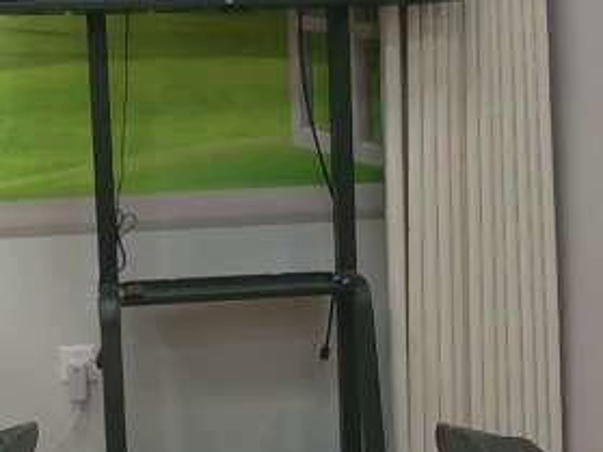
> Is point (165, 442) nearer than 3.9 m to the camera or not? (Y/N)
Y.
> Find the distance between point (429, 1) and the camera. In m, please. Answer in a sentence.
I'd say 1.74 m.
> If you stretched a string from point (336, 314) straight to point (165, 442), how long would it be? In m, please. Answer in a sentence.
I'd say 0.50 m.
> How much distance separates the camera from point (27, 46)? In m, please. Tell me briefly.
Roughly 1.83 m from the viewpoint.
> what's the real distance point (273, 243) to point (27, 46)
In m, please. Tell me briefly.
About 0.71 m apart.
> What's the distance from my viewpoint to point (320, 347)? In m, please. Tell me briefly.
Around 1.99 m.
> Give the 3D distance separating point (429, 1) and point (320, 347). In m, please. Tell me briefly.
Just about 0.80 m.
